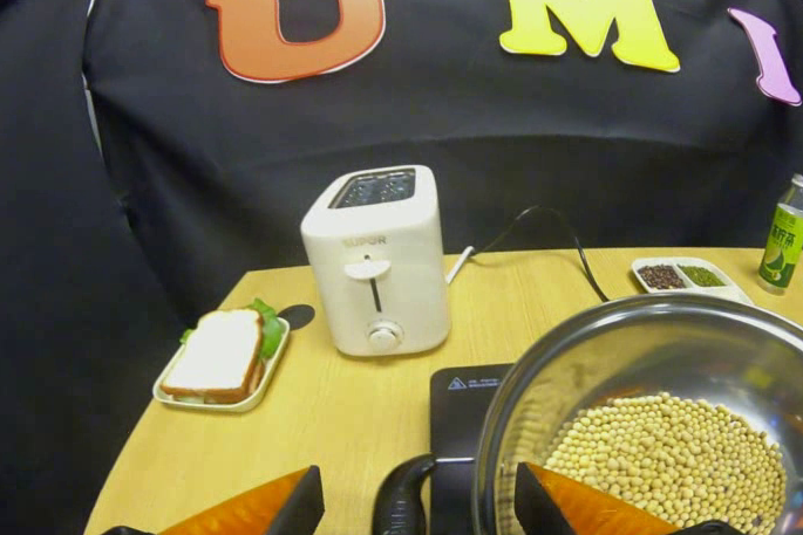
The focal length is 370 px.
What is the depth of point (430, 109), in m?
0.471
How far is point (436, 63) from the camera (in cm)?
42.6
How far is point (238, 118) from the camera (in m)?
0.445
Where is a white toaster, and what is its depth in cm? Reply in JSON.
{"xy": [368, 227], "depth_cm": 27.1}
